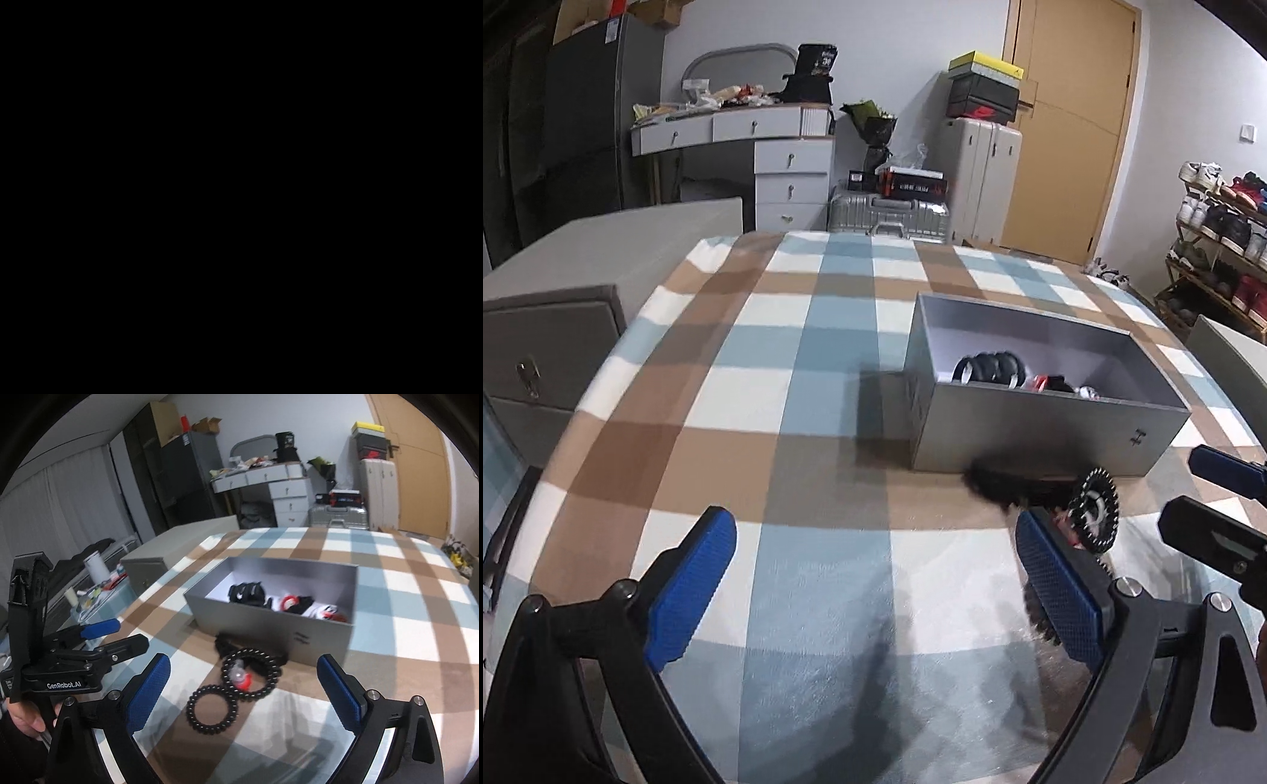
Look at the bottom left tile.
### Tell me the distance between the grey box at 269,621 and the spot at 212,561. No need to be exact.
Close to 32 cm.

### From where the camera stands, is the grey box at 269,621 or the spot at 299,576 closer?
The grey box at 269,621 is the nearer one.

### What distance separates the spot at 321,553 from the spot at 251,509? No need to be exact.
My estimate is 176 cm.

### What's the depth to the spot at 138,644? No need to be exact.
14 cm.

